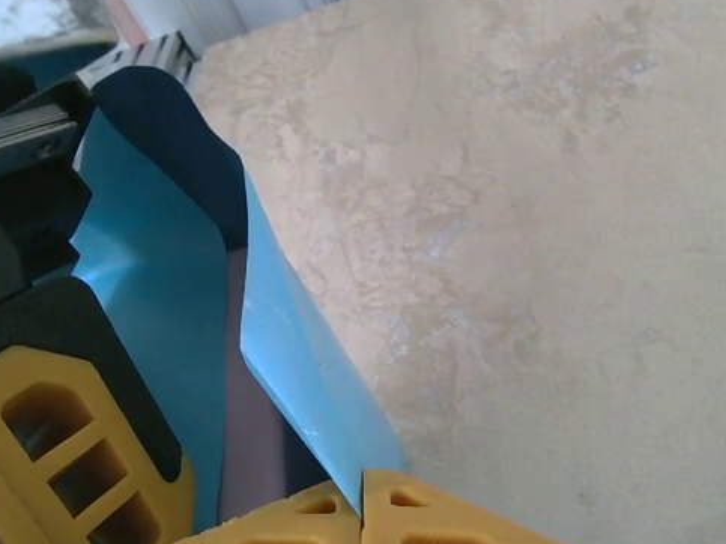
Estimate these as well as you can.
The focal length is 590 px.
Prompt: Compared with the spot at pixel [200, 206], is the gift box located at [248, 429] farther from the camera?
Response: no

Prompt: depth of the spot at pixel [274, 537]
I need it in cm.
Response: 7.1 centimeters

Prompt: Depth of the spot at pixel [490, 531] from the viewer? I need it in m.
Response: 0.071 meters

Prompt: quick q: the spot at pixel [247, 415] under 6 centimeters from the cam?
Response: no

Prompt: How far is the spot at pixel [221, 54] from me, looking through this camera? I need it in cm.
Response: 58.6 centimeters

